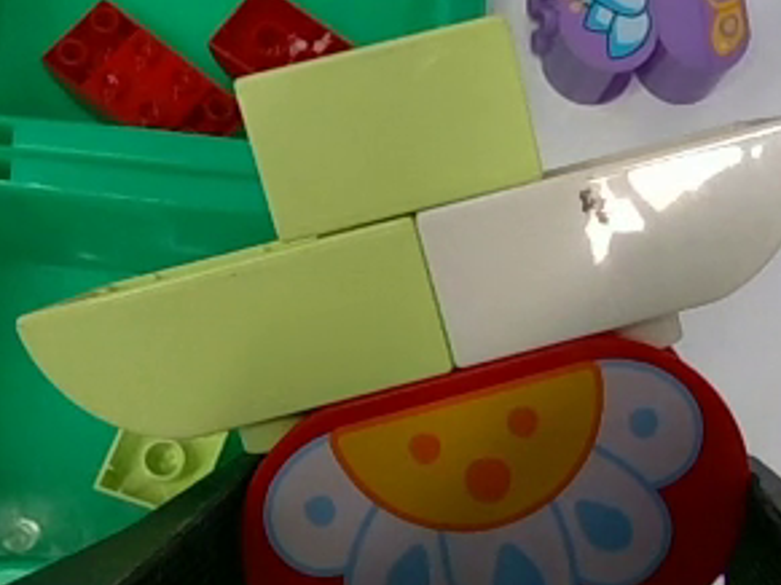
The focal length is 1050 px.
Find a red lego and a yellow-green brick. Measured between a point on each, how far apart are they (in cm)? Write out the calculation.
Red lego: pixel (269, 33), depth ≈ 37.0 cm
Yellow-green brick: pixel (395, 127), depth ≈ 11.9 cm
Difference across the image ≈ 11.7 cm
Depth difference = 37.0 − 11.9 = 25.1 cm
Straight-line distance = √(difference across the image² + depth difference²) = √(11.7² + 25.1²) = 27.7 cm
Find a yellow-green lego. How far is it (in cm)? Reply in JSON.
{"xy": [146, 473], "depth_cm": 33.1}
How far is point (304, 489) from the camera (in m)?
0.124
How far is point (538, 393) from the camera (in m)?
0.125
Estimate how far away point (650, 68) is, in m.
0.413
